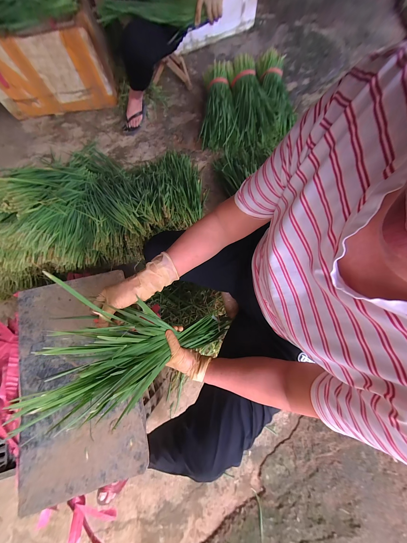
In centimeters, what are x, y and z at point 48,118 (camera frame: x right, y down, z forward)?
(-86.4, -85.4, 103.5)

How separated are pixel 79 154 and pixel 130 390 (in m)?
1.167

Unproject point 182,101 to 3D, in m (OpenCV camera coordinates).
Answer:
(-0.121, -0.992, 1.087)

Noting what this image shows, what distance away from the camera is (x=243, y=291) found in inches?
19.24

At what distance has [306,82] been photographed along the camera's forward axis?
108.8 cm

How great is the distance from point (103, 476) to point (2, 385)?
0.999ft

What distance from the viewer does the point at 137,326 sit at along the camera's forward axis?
0.333 m

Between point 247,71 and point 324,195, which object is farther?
point 247,71

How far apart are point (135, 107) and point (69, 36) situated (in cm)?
31.3

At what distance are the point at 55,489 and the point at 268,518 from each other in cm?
64.2

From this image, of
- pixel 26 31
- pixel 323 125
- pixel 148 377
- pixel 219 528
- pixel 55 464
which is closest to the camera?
pixel 323 125

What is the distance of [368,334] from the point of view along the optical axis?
183mm

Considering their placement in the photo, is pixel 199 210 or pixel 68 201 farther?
pixel 199 210

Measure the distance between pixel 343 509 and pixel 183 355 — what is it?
0.761 m

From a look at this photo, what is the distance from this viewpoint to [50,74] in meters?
0.881

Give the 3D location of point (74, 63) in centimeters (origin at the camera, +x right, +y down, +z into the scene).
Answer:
(-60.3, -97.0, 86.8)

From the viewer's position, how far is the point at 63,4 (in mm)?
784

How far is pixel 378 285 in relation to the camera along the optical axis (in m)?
0.172

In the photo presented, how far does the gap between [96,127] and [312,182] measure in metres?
1.280

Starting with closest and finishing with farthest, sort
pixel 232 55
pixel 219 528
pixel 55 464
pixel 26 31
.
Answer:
pixel 55 464 → pixel 219 528 → pixel 26 31 → pixel 232 55

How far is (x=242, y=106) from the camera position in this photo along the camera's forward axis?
95.1cm

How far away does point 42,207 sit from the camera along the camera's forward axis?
51.4 cm

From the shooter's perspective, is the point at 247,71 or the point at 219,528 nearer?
the point at 219,528
